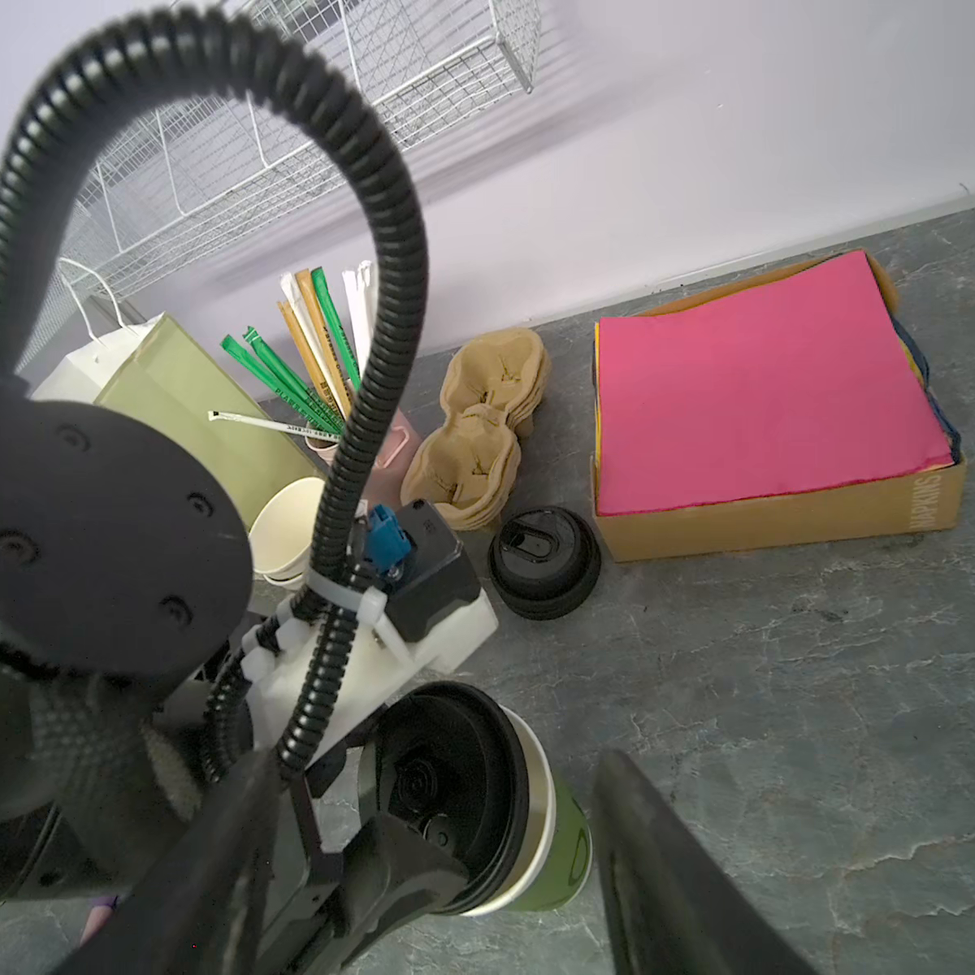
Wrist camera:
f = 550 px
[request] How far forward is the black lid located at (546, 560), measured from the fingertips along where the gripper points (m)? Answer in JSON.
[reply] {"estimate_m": 0.288}
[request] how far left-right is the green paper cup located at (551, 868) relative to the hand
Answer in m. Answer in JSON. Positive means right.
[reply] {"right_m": 0.061}
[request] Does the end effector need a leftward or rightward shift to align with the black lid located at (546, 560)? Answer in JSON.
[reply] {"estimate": "right"}
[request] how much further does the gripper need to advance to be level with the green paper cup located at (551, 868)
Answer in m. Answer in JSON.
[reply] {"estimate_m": 0.100}
